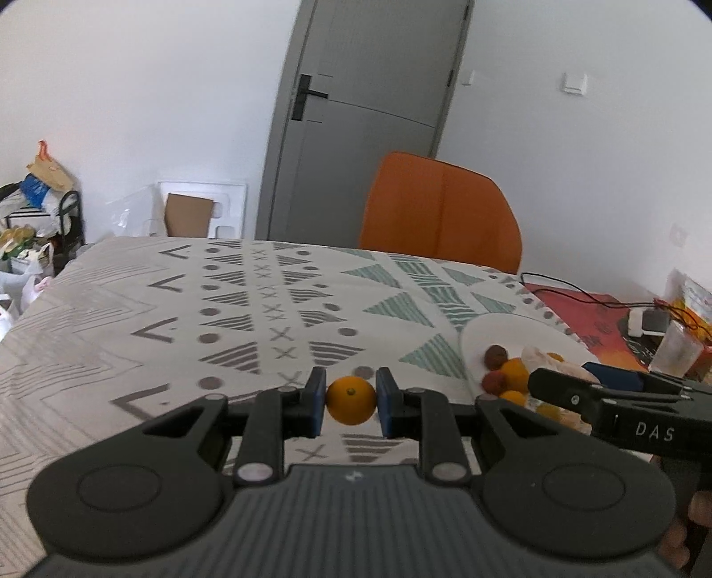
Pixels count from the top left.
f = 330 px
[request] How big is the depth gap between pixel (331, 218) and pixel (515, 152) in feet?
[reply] Approximately 1.9 feet.
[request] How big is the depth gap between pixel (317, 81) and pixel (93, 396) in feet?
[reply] Approximately 3.8 feet.
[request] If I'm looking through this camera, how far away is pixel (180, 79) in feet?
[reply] Approximately 3.8 feet.
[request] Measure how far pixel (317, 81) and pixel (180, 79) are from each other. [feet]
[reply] Approximately 2.2 feet.
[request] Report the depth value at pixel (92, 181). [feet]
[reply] Approximately 4.1 feet.
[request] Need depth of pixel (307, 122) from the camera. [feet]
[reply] Approximately 4.7 feet.
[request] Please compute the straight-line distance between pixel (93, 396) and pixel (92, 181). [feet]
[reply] Approximately 5.6 feet.
